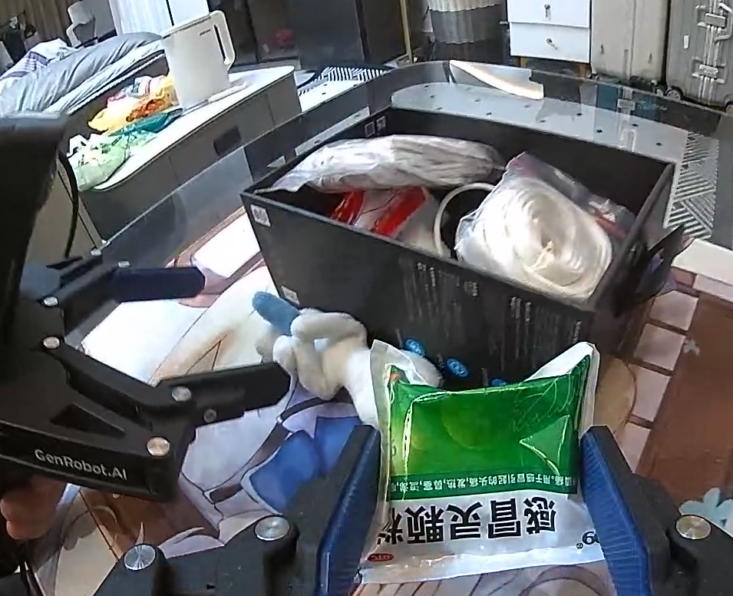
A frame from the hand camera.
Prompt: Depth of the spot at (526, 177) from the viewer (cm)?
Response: Roughly 20.2cm.

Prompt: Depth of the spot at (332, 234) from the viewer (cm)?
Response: Roughly 18.9cm.

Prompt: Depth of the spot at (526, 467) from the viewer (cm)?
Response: Roughly 10.6cm.

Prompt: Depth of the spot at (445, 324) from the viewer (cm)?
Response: Roughly 17.4cm.

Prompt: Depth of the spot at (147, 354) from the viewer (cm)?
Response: Roughly 27.4cm.

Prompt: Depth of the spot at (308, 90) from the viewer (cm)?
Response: Roughly 216.8cm.

